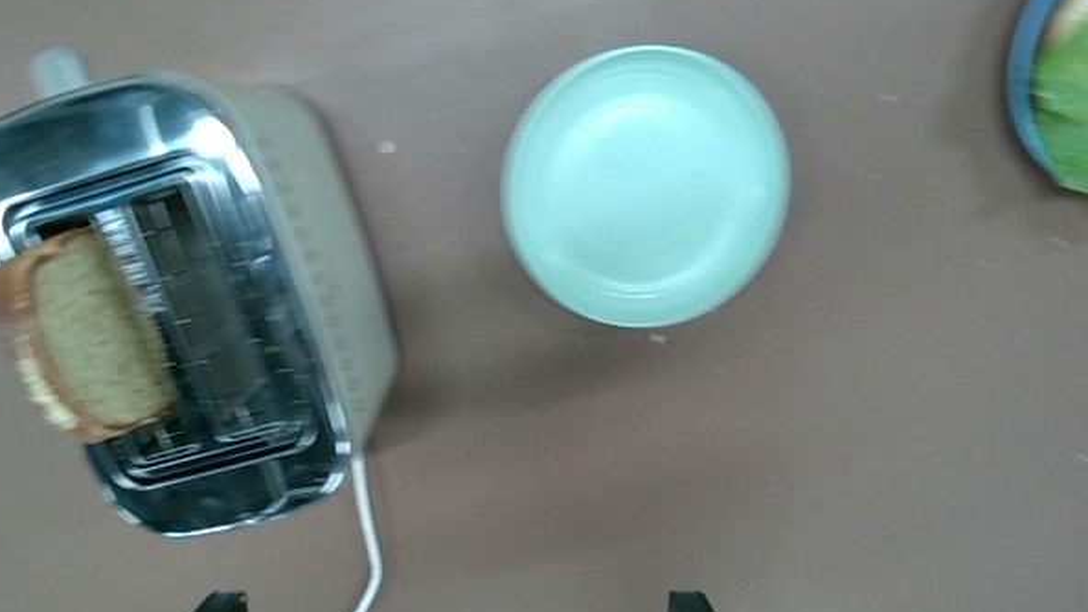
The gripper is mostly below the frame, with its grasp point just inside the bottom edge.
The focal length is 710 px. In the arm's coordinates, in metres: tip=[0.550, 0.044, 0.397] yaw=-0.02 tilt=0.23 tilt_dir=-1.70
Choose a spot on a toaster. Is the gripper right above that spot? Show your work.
Toaster: pixel (212, 190)
Going straight down, the gripper lands at: (505, 253)
Error right in the image: about -0.141 m
Error up in the image: about 0.072 m
Image right, in the arm's axes = (cos(yaw), sin(yaw)) = (cos(-0.02), sin(-0.02)) = (1.000, -0.020)
Image up, in the arm's axes = (-sin(yaw), cos(yaw)) = (0.020, 1.000)
Move = error right * image right + error up * image up = -0.141 * (1.000, -0.020) + 0.072 * (0.020, 1.000) = (-0.140, 0.075) m
Target = tip + move = (0.550, 0.044) + (-0.140, 0.075) = (0.410, 0.119) m
Length of the move = sqrt((-0.140)^2 + 0.075^2) = 0.159 m
Lined up (within 0.02 m)? 0.159 >= 0.02, so no
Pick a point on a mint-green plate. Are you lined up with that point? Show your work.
Mint-green plate: pixel (649, 164)
Going straight down, the gripper lands at: (505, 253)
Error right in the image: about 0.107 m
Error up in the image: about 0.065 m
Image right, in the arm's axes = (cos(yaw), sin(yaw)) = (cos(-0.02), sin(-0.02)) = (1.000, -0.020)
Image up, in the arm's axes = (-sin(yaw), cos(yaw)) = (0.020, 1.000)
Move = error right * image right + error up * image up = 0.107 * (1.000, -0.020) + 0.065 * (0.020, 1.000) = (0.108, 0.063) m
Target = tip + move = (0.550, 0.044) + (0.108, 0.063) = (0.658, 0.107) m
Length of the move = sqrt(0.108^2 + 0.063^2) = 0.125 m
Lined up (within 0.02 m)? 0.125 >= 0.02, so no
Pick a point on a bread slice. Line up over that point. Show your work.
Bread slice: pixel (89, 357)
Going straight down, the gripper lands at: (505, 253)
Error right in the image: about -0.206 m
Error up in the image: about -0.007 m
Image right, in the arm's axes = (cos(yaw), sin(yaw)) = (cos(-0.02), sin(-0.02)) = (1.000, -0.020)
Image up, in the arm's axes = (-sin(yaw), cos(yaw)) = (0.020, 1.000)
Move = error right * image right + error up * image up = -0.206 * (1.000, -0.020) + (-0.007) * (0.020, 1.000) = (-0.206, -0.003) m
Target = tip + move = (0.550, 0.044) + (-0.206, -0.003) = (0.344, 0.041) m
Length of the move = sqrt((-0.206)^2 + (-0.003)^2) = 0.206 m
Lined up before the move (within 0.02 m)? 0.206 >= 0.02, so no
